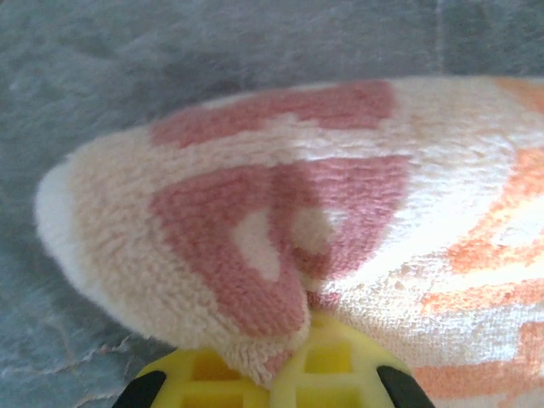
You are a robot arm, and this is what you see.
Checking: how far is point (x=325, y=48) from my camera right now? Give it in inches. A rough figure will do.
That's 3 inches.
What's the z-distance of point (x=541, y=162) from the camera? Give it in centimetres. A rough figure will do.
It's about 7 centimetres away.
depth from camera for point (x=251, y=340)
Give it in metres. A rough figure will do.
It's roughly 0.06 metres from the lens.
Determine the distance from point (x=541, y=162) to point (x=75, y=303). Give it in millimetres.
Estimated: 110 millimetres.
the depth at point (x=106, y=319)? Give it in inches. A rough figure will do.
3 inches, roughly.
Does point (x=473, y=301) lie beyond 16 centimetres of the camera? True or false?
False
